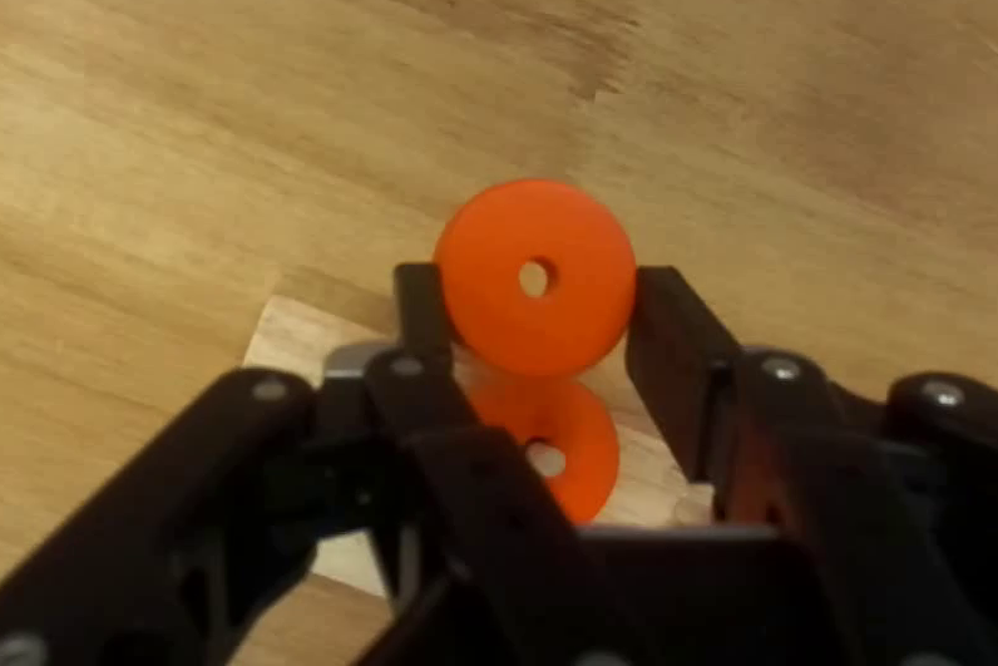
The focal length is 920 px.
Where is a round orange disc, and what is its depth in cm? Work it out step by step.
Position in the image: (534, 222)
Opposite edges: (515, 182), (563, 375)
Apparent span = sqrt((563 - 515)^2 + (375 - 182)^2) = 199 px
Physical span ≈ 3.5 cm
Distance = focal length * physical span / apparent span = 920 * 3.5 / 199 = 16.2 cm
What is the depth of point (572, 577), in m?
0.08
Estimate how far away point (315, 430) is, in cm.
11.8
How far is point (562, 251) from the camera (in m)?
0.16
